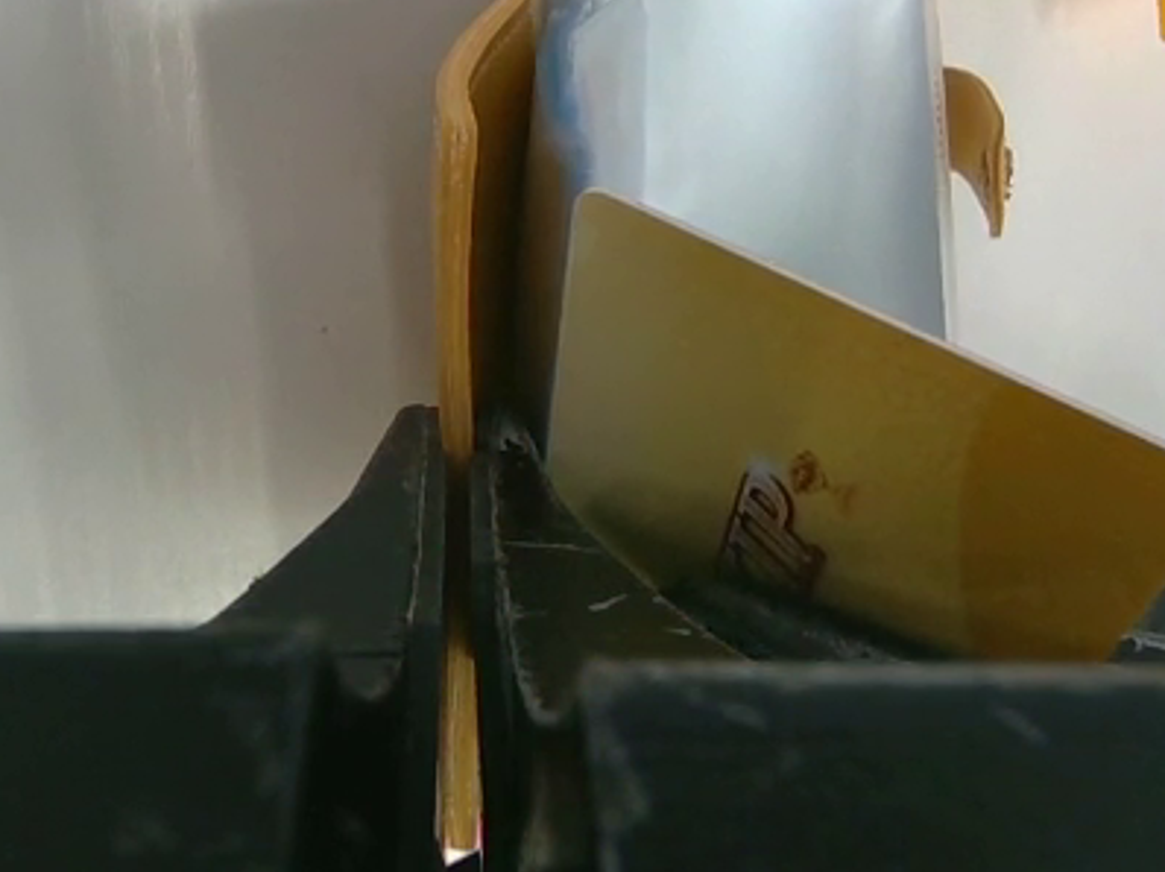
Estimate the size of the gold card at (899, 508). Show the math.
True span ~ 5.5 cm
Endpoints: (560, 355), (1139, 616)
Span in the image = sqrt((1139 - 560)**2 + (616 - 355)**2) = 635 px
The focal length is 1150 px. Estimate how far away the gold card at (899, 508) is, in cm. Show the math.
Distance from the camera = focal length * true span / span in the image = 1150 * 5.5 / 635 = 10.0 cm
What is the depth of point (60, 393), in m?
0.155
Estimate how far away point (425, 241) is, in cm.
18.2
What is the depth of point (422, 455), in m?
0.122
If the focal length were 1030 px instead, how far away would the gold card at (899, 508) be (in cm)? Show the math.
Distance from the camera = focal length * true span / span in the image = 1030 * 5.5 / 635 = 8.9 cm
